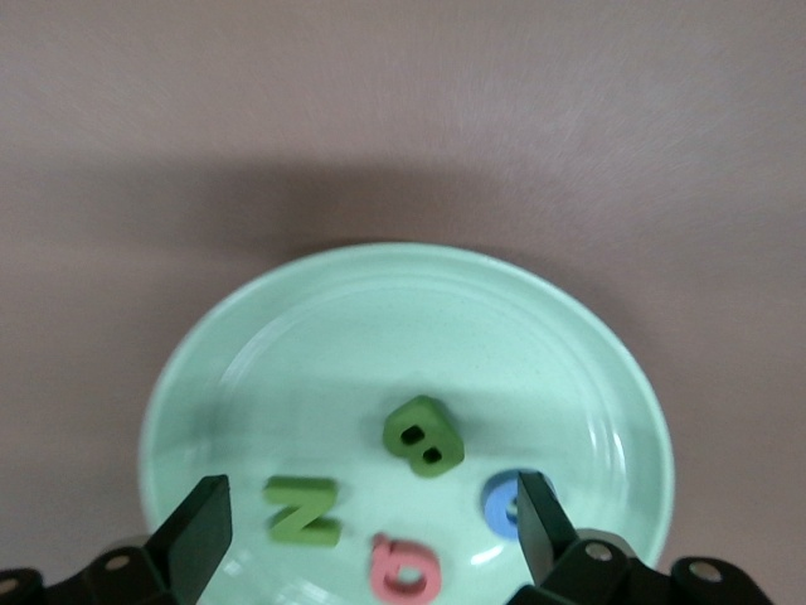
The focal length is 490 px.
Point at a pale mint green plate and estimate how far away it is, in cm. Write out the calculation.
Pixel: (379, 279)
Edge pixels: (144, 424), (665, 424)
Apparent size = 665 - 144 = 521 px
Actual size ≈ 18.9 cm
Depth = focal length * actual size / apparent size = 490 * 18.9 / 521 = 17.8 cm
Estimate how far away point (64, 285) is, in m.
0.197
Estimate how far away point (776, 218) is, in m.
0.173
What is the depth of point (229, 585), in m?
0.211
